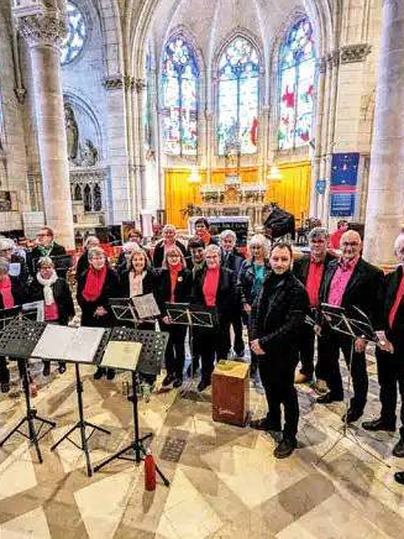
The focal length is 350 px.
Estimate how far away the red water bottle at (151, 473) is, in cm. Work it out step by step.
Opposite edges: (148, 449), (149, 491)
Actual size ≈ 33.5 cm
Size in pixels = sqrt((149 - 148)^2 + (491 - 449)^2) = 42 px
Distance from the camera = focal length * actual size / size in pixels = 350 * 33.5 / 42 = 279.2 cm
